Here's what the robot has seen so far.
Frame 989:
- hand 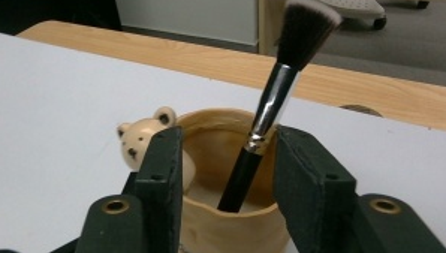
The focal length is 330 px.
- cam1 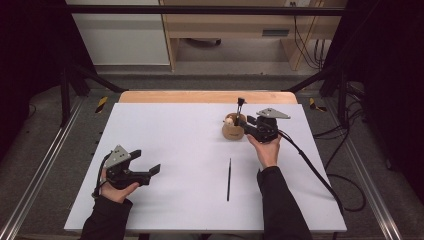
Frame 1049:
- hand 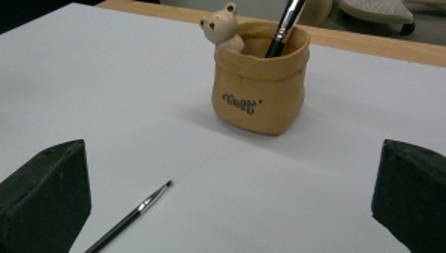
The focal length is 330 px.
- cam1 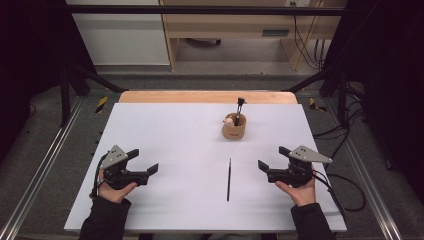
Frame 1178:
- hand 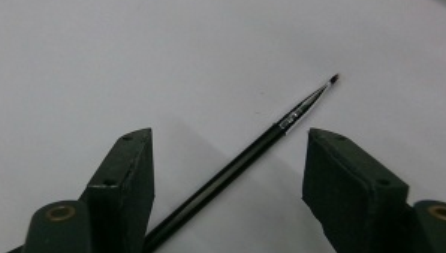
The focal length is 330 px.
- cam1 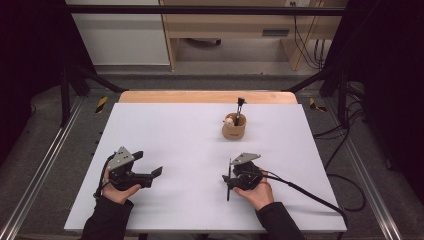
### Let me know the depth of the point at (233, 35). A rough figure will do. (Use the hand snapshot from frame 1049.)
about 0.26 meters

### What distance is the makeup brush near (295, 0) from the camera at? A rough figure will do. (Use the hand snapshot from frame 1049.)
about 0.27 meters

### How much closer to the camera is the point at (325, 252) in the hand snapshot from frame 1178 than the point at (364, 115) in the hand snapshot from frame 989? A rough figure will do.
0.18 meters

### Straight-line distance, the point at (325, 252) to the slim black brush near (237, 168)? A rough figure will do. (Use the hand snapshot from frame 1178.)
about 0.04 meters

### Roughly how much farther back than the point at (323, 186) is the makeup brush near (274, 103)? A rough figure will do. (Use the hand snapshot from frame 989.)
about 0.09 meters

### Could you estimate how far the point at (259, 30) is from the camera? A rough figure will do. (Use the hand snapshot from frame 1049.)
about 0.30 meters

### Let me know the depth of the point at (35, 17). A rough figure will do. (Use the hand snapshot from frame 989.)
about 1.13 meters

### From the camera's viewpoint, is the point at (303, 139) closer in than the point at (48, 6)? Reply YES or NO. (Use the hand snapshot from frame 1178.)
YES

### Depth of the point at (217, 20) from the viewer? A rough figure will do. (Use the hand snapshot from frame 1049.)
about 0.25 meters

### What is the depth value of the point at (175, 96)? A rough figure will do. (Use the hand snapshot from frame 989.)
about 0.33 meters

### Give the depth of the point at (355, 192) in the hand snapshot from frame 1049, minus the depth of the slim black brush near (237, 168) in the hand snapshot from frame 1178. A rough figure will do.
0.12 meters

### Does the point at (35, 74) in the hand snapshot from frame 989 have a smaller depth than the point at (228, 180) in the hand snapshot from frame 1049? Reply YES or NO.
NO

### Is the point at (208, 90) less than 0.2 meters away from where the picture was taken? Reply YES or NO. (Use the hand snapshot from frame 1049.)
NO

